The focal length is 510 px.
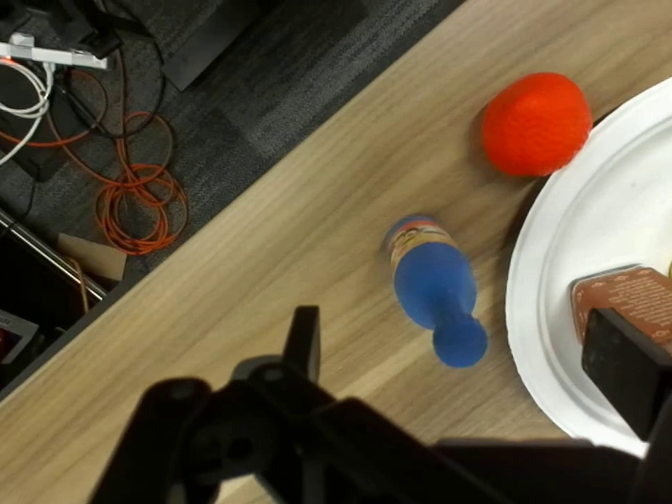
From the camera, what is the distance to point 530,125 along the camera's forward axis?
0.672 feet

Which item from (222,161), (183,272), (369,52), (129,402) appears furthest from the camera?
(222,161)

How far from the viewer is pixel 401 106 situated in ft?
0.804

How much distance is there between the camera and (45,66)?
134.4cm

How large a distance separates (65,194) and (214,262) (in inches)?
54.52

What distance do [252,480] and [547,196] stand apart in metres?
0.235

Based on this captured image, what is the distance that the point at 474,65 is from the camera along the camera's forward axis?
239mm

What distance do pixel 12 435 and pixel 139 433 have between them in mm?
268

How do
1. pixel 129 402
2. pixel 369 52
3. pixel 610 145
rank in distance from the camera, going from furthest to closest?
pixel 369 52, pixel 129 402, pixel 610 145

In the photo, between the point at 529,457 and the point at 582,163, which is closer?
the point at 529,457

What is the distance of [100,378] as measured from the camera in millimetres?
293

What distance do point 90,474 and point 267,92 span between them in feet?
3.849

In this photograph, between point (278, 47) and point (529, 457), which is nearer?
point (529, 457)

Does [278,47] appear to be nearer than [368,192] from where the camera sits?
No

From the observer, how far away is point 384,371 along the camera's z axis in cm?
28.9

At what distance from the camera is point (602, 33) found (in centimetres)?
23.2

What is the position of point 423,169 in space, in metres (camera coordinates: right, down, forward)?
(0.043, -0.041, 0.254)

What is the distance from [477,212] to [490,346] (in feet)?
0.257

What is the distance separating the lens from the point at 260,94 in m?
1.351

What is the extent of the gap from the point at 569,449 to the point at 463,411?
214 millimetres

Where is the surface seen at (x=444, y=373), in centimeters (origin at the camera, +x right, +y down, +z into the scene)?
(6.2, 6.9, 28.9)

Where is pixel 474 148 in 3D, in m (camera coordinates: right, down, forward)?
(0.069, -0.051, 0.250)

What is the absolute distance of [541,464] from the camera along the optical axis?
8.9 cm
